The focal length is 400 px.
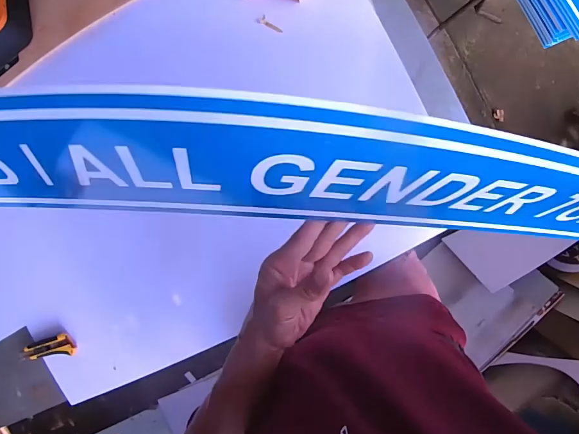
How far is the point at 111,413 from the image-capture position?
140.9 centimetres

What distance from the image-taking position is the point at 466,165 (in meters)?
0.245

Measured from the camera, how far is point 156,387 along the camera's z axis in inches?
54.34

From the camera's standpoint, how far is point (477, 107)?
135.9 cm

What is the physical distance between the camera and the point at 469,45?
4.355ft

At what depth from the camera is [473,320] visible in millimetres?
1154

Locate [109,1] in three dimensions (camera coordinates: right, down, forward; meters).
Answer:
(-0.347, -0.382, 0.589)

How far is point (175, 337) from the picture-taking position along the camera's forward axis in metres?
0.636

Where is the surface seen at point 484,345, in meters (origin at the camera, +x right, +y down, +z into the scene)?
(0.612, 0.424, 1.108)

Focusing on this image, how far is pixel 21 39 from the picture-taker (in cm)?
57.7

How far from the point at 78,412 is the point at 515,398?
1700 millimetres

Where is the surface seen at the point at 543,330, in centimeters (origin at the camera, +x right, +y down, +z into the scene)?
(77.9, 36.8, 101.2)

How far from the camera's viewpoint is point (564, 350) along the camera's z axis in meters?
0.913
